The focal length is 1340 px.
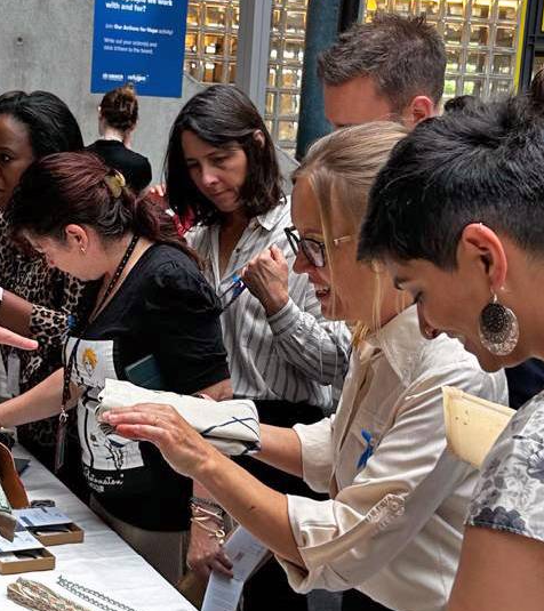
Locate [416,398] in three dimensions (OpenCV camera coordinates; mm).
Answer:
(209, 135, 1948)

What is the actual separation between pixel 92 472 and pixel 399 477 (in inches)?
42.5

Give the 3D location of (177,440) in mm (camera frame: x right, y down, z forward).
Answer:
(-142, 203, 2003)

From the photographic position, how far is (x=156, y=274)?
2.81 metres

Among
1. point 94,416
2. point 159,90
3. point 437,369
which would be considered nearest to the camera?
point 437,369

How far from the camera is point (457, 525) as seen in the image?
195 cm

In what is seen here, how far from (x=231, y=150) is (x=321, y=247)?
1.16 meters

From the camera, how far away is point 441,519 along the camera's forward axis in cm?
194

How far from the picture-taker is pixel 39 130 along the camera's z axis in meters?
3.88

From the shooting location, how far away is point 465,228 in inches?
52.7

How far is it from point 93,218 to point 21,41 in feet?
15.3

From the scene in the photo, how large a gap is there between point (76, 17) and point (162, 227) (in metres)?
4.72

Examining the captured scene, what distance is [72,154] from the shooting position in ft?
9.44

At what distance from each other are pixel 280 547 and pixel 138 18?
5.89m

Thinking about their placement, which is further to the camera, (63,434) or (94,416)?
(63,434)

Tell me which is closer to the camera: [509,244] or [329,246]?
[509,244]

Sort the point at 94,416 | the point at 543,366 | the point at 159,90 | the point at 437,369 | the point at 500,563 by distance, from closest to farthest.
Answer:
the point at 500,563, the point at 437,369, the point at 94,416, the point at 543,366, the point at 159,90

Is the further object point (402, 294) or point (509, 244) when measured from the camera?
point (402, 294)

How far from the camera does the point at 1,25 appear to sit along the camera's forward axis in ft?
23.3

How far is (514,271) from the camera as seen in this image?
52.7 inches

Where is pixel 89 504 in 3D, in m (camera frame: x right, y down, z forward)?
(-0.45, 0.48, 3.22)

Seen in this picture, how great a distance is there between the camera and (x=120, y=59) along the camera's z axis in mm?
7458

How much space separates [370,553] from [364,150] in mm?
611
